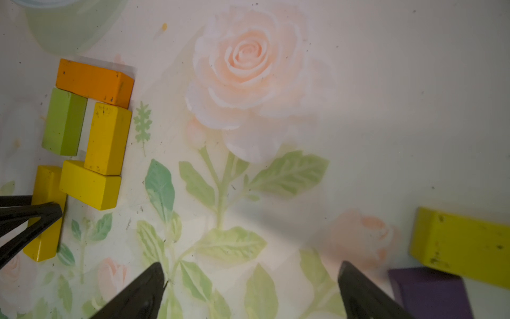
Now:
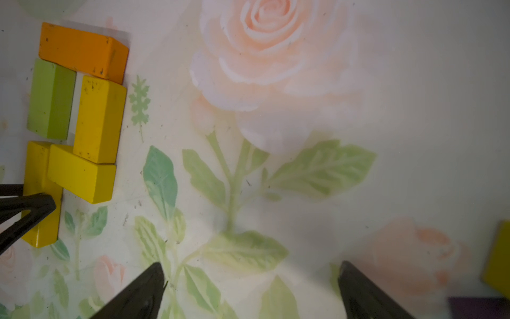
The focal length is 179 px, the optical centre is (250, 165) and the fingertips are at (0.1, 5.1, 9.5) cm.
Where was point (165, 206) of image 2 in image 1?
[164, 210]
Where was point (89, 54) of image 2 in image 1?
[101, 85]
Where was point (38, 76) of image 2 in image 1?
[54, 102]
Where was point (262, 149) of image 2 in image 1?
[243, 159]
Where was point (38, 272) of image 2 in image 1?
[43, 279]
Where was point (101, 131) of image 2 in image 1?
[110, 148]
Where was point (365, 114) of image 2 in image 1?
[319, 131]
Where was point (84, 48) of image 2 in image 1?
[97, 80]
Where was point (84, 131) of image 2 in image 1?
[95, 148]
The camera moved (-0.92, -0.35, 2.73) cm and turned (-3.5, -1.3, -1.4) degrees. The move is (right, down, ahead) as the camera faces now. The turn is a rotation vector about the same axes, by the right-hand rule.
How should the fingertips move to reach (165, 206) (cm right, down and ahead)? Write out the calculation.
Same point in image 1: (164, 210)
Lens distortion: small
With the camera's turn undone = (164, 210) rotated by (3.5, 1.3, 1.4) degrees = (169, 196)
Parallax in y = 196 − 206 = -10 px
Pixels from centre = 196 − 165 = 31 px
Depth = (focal length × move down − pixels from centre × move ahead) ÷ parallax = (179 × (-0.35) − 31 × 2.73) ÷ (-10) = (-62.65 − 84.63) ÷ (-10) = -147.28 ÷ (-10) = 14.7 cm
Right of the camera ≈ -7.0 cm
Down from the camera ≈ 3.2 cm
Offset = (right, down, depth) − fingertips = (-7.0, 3.2, 14.7) − (0.1, 5.1, 9.5) = (-7.1, -1.9, 5.2) cm
Would the fingertips close on that exact spot? no
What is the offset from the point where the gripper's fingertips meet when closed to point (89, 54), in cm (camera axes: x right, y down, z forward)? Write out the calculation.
Same point in image 1: (101, 85)
Lens distortion: small
With the camera's turn undone = (101, 85) rotated by (3.5, 1.3, 1.4) degrees = (106, 69)
Parallax in x = 106 − 89 = 17 px
Pixels from centre = 106 − 250 = -144 px
Depth = (focal length × move right − pixels from centre × move ahead) ÷ parallax = (179 × (-0.92) − (-144) × 2.73) ÷ 17 = (-164.68 − (-393.12)) ÷ 17 = 228.44 ÷ 17 = 13.4 cm
Right of the camera ≈ -12.0 cm
Down from the camera ≈ -7.8 cm
Offset = (right, down, depth) − fingertips = (-12.0, -7.8, 13.4) − (0.1, 5.1, 9.5) = (-12.1, -12.9, 3.9) cm
Would the fingertips close on that exact spot? no
